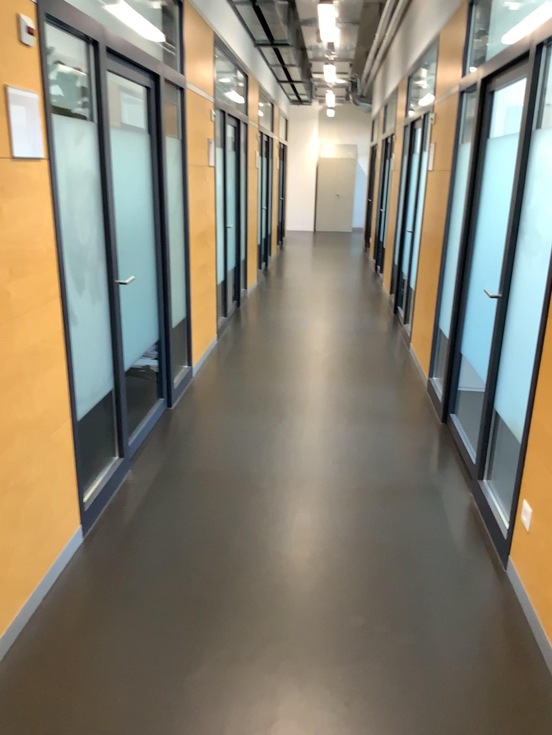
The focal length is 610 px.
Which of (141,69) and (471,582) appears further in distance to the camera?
(141,69)

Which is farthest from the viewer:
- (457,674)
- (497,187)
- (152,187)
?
(152,187)

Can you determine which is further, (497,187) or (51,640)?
(497,187)

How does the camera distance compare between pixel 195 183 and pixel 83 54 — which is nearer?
pixel 83 54

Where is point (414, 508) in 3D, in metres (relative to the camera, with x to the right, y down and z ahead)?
(0.67, 0.72, 2.95)

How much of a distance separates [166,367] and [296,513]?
5.19ft

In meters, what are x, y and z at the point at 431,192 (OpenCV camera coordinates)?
(1.13, -1.21, 4.41)

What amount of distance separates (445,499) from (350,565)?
77 centimetres

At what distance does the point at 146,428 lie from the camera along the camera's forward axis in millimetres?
3740

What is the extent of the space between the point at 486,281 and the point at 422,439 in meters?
1.11

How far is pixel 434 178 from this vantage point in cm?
437

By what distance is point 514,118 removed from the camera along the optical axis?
2.60m

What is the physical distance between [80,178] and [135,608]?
1.72 meters

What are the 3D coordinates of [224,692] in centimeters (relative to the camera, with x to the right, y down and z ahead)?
(-16, 103, 189)

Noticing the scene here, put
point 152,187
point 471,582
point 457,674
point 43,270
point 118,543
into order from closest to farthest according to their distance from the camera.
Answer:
point 457,674, point 43,270, point 471,582, point 118,543, point 152,187

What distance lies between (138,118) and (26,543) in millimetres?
2394

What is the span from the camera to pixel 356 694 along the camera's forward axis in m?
1.89

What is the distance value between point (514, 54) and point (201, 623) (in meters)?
2.64

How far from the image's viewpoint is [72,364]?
2.50 m

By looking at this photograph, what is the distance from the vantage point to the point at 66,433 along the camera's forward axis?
2.45 metres

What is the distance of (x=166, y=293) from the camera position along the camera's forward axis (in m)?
3.96

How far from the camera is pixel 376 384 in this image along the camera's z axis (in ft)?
15.1

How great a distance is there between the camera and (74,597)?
7.52 ft
